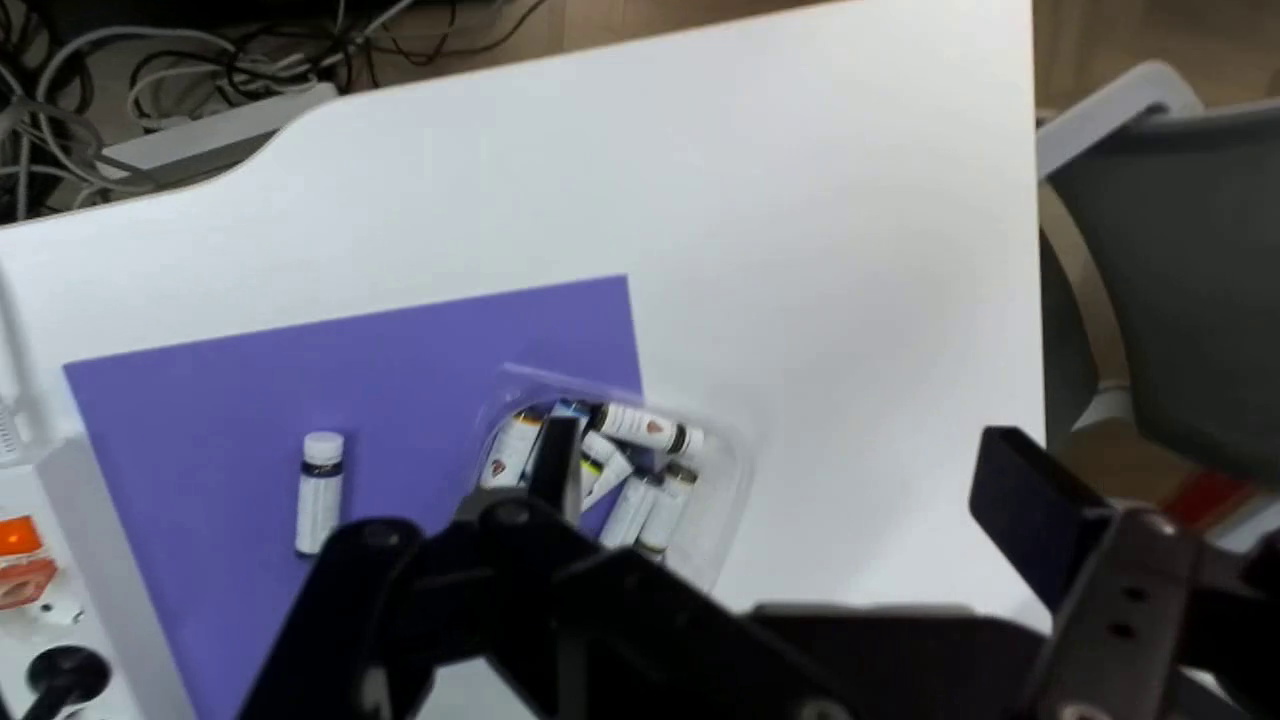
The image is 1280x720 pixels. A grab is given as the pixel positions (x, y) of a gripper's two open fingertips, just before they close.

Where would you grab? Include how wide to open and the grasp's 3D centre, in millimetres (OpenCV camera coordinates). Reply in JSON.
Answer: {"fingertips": [[283, 485], [359, 488]], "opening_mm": 43, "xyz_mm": [-199, 76, 455]}

